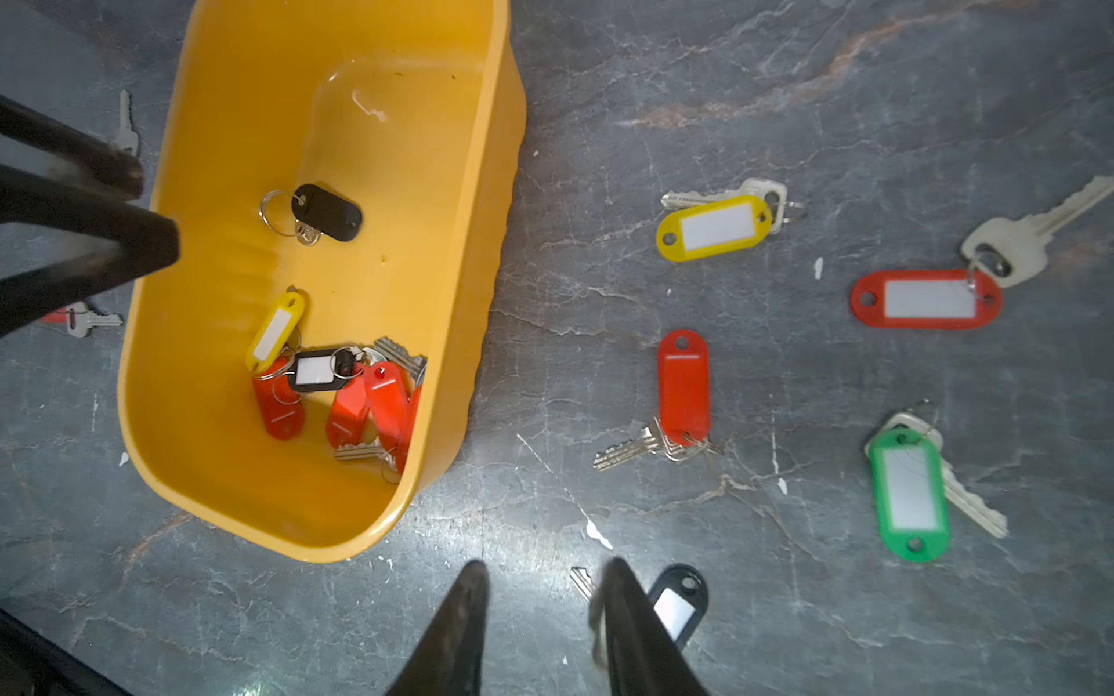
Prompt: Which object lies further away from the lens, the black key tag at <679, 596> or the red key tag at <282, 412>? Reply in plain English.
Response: Looking at the black key tag at <679, 596> and the red key tag at <282, 412>, the one further back is the red key tag.

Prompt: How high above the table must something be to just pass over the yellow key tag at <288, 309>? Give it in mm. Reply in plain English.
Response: The top of the yellow key tag at <288, 309> is 16 mm above the table.

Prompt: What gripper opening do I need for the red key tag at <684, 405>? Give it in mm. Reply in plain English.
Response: A gripper closing on the red key tag at <684, 405> needs an opening of about 22 mm.

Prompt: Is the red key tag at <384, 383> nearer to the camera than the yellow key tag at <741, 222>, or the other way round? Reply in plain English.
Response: Checking the yellow key tag at <741, 222> against the red key tag at <384, 383>, the one with less depth is the yellow key tag.

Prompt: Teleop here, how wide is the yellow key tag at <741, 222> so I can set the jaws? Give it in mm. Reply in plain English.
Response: The yellow key tag at <741, 222> has a width of 22 mm.

